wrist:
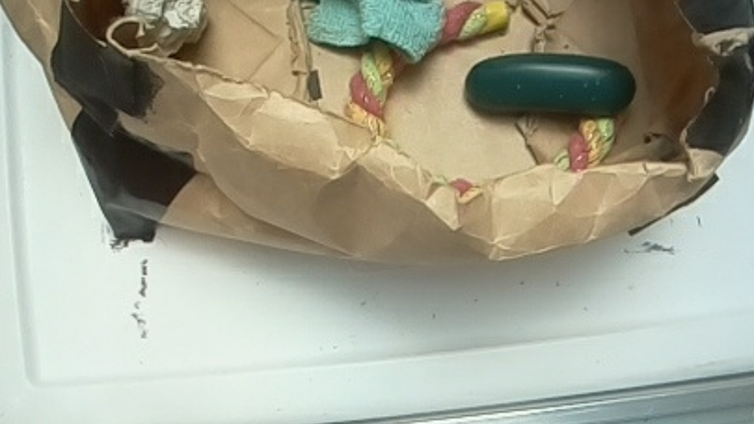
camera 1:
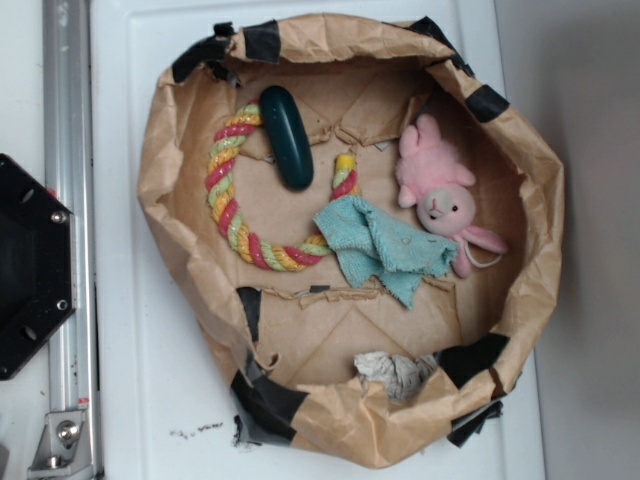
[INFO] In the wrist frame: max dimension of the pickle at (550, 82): 7.7 cm.
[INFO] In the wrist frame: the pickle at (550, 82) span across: 2.7 cm.
